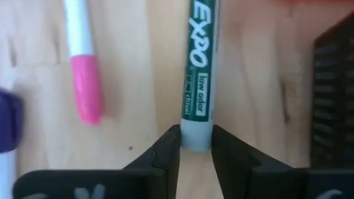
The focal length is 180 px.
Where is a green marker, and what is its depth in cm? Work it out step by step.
Pixel: (198, 72)
Edges: (185, 74), (215, 76)
Size in the image = sqrt((215 - 185)^2 + (76 - 74)^2) = 30 px
Actual size ≈ 1.5 cm
Distance = focal length * actual size / size in the image = 180 * 1.5 / 30 = 9.0 cm
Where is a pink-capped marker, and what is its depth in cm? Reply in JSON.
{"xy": [85, 61], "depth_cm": 9.3}
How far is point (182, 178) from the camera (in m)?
0.111
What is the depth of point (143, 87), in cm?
10.6
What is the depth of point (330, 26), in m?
0.104
